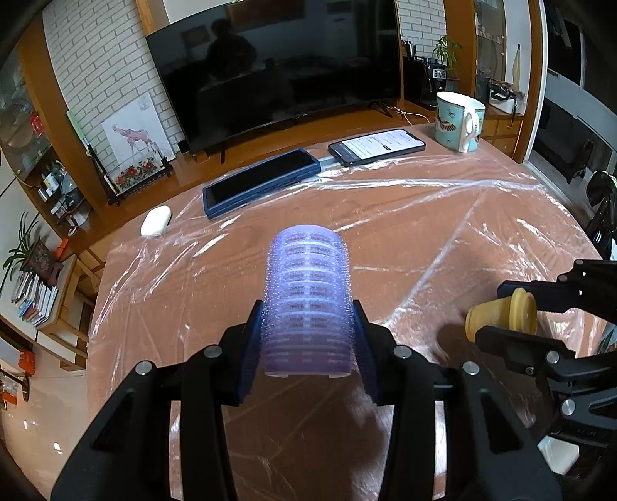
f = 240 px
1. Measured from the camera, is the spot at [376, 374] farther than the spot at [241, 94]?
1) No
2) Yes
1
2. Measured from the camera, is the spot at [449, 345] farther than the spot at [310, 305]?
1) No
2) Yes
2
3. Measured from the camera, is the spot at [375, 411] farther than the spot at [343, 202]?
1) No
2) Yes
1
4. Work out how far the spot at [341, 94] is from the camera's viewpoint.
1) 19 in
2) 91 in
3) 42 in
3
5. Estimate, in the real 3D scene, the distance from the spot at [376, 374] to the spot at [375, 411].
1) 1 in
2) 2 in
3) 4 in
3
